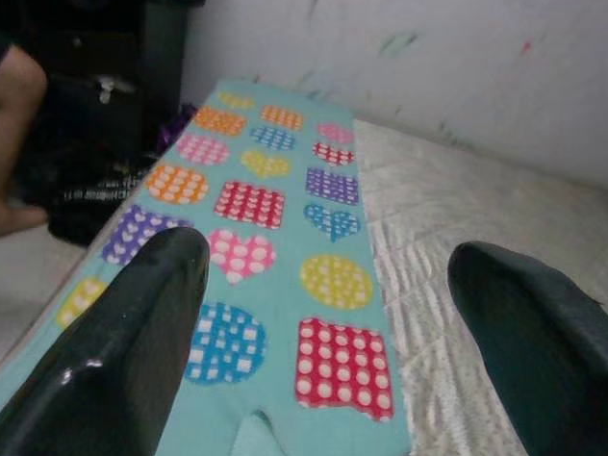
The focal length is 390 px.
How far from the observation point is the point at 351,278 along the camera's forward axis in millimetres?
695

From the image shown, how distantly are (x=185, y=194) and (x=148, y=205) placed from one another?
0.079 metres

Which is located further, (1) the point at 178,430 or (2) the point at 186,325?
(1) the point at 178,430

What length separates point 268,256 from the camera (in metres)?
0.684

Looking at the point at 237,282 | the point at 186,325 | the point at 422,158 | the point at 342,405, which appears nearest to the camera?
the point at 186,325

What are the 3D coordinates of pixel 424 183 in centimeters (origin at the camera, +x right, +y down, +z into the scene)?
(34.6, -12.8, 112.6)

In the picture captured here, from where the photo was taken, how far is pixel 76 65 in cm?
101.8

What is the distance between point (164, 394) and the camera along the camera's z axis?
0.076 metres

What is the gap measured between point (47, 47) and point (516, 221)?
1.306 metres

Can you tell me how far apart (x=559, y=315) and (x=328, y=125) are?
48.65 inches

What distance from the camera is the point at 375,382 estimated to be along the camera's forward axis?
0.533m

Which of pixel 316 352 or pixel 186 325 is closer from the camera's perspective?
pixel 186 325

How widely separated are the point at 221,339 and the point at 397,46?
46.18 inches

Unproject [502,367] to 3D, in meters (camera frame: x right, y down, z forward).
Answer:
(0.041, 0.029, 0.080)

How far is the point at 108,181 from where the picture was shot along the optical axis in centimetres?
109.7

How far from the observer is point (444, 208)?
103.1 centimetres

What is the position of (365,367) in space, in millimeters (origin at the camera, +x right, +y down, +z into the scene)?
(85, 196, 548)

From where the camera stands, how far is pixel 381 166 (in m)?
1.134

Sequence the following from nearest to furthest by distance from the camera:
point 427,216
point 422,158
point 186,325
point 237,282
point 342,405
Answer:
point 186,325 < point 342,405 < point 237,282 < point 427,216 < point 422,158

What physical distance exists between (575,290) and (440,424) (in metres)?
0.521

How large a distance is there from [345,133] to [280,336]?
2.767 ft

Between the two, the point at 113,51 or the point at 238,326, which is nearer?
the point at 238,326

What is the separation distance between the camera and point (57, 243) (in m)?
1.098
